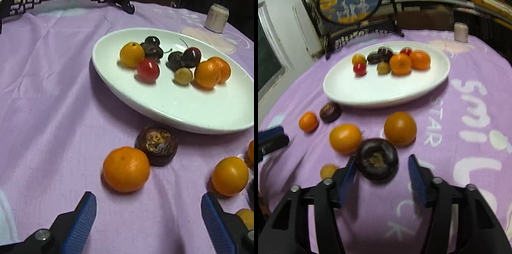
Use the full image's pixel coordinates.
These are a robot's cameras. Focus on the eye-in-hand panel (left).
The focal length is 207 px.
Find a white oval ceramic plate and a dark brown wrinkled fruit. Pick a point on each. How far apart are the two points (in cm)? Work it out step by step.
White oval ceramic plate: at (181, 109), depth ≈ 24.9 cm
Dark brown wrinkled fruit: at (157, 145), depth ≈ 18.8 cm
Difference across the image ≈ 5.3 cm
Depth difference = 24.9 - 18.8 = 6.1 cm
Distance = sqrt(difference across the image^2 + depth difference^2) = sqrt(5.3^2 + 6.1^2) = 8.1 cm
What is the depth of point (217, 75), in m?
0.275
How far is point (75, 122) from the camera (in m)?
0.201
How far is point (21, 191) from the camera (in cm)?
13.9
